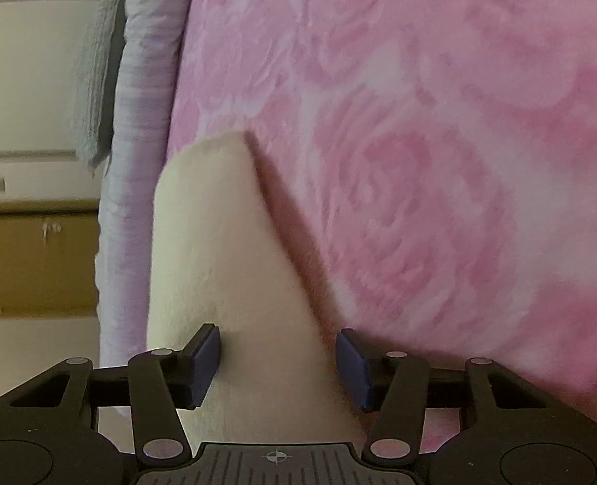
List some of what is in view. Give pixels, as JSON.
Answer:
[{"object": "pink rose bed cover", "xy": [459, 104]}]

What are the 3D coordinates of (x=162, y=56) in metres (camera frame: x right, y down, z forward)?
(-0.219, -0.308, 0.563)

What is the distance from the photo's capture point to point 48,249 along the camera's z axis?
6.722 feet

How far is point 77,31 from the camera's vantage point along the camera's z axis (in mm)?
1514

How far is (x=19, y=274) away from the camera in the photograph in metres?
2.028

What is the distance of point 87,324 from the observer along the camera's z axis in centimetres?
225.7

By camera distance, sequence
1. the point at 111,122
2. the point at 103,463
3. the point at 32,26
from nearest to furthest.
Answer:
the point at 103,463
the point at 111,122
the point at 32,26

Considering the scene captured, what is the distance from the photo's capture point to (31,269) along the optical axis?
80.99 inches

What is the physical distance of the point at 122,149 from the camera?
0.661 m

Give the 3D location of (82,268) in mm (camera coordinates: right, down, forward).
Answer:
(-1374, 168, 2229)

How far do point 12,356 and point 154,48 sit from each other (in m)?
2.229

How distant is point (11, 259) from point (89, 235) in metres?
0.567

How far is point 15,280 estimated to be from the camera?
6.684ft

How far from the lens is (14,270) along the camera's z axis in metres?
1.999

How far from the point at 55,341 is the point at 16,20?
1.897 metres

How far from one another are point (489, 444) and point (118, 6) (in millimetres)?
801

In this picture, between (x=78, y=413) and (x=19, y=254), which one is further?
(x=19, y=254)

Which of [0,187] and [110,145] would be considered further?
[0,187]
